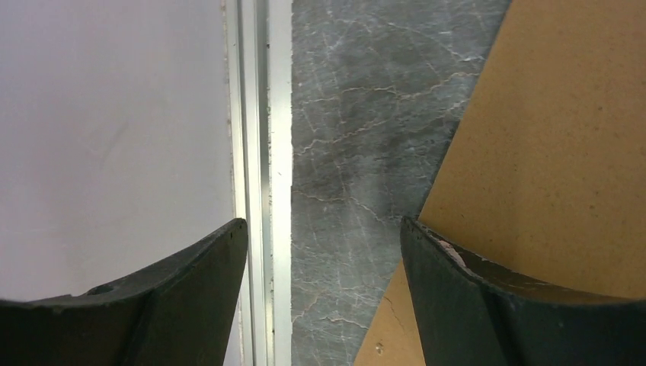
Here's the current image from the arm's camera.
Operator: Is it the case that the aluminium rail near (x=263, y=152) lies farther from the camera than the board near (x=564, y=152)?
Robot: Yes
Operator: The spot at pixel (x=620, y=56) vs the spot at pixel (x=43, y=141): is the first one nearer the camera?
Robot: Yes
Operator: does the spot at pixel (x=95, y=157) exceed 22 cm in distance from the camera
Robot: No
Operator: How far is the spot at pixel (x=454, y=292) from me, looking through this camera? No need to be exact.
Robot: The z-distance from the camera to the spot at pixel (x=454, y=292) is 9 cm.
